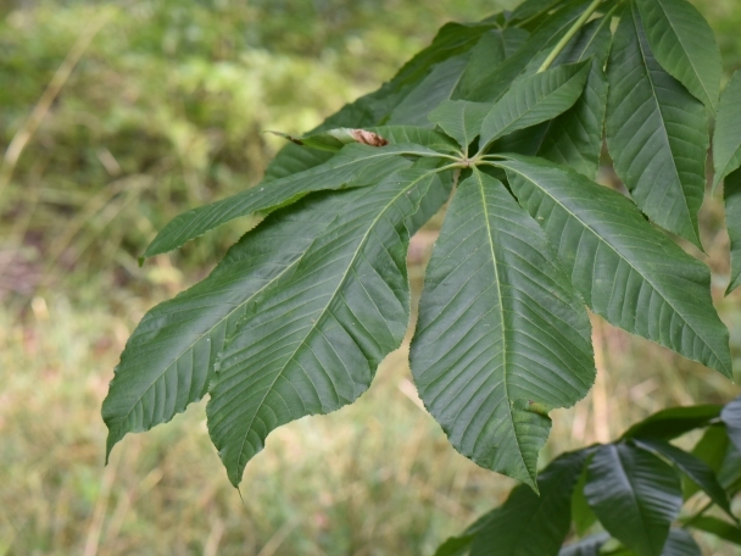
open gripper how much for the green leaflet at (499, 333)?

8.6 cm

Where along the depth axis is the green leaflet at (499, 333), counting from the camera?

64.9 cm

